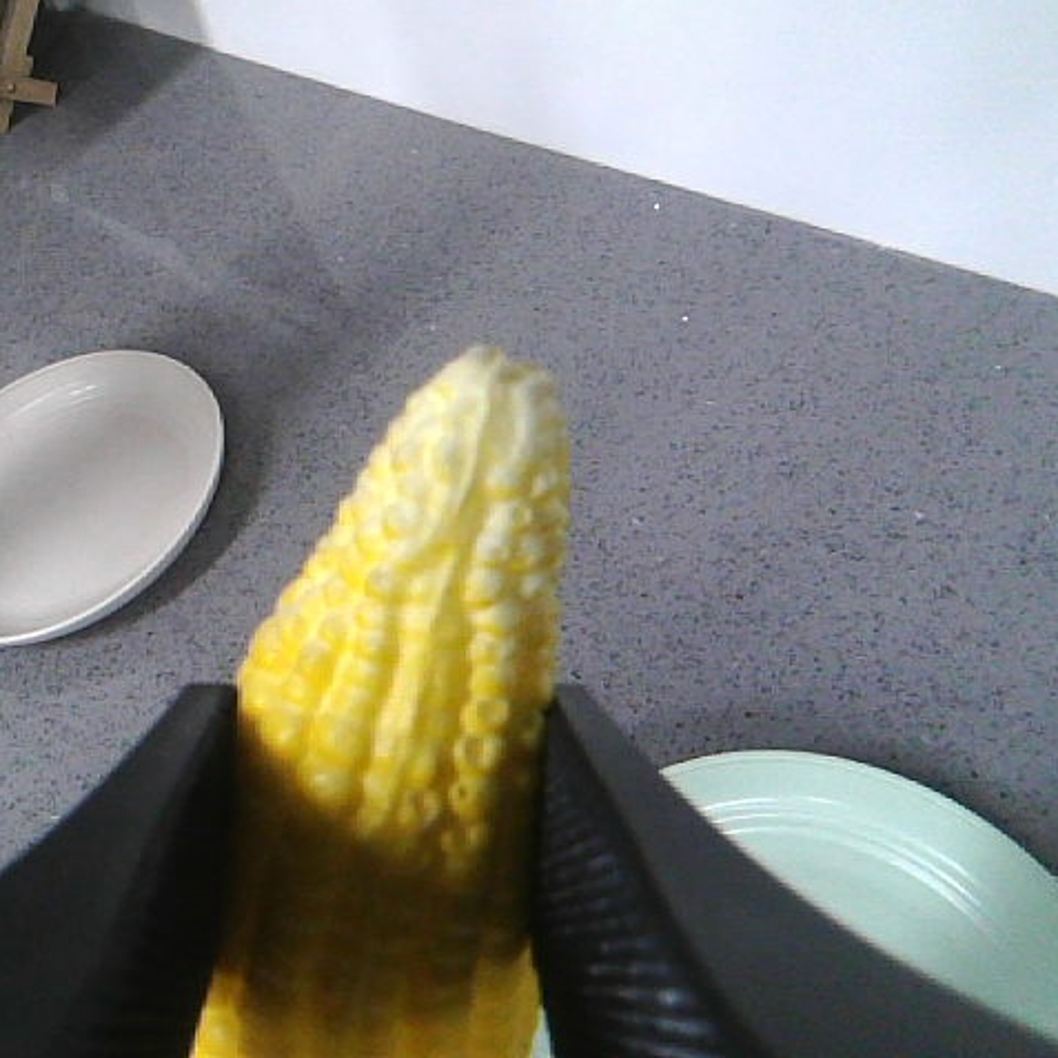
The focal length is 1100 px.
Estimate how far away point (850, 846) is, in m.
0.374
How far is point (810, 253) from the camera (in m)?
0.556
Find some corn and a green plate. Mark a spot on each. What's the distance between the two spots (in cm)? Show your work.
Corn: pixel (400, 668), depth ~ 10.1 cm
Green plate: pixel (917, 875), depth ~ 36.2 cm
Difference across the image ~ 19.9 cm
Depth difference = 36.2 - 10.1 = 26.1 cm
Straight-line distance = sqrt(difference across the image**2 + depth difference**2) = sqrt(19.9**2 + 26.1**2) = 32.8 cm
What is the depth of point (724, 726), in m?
0.423
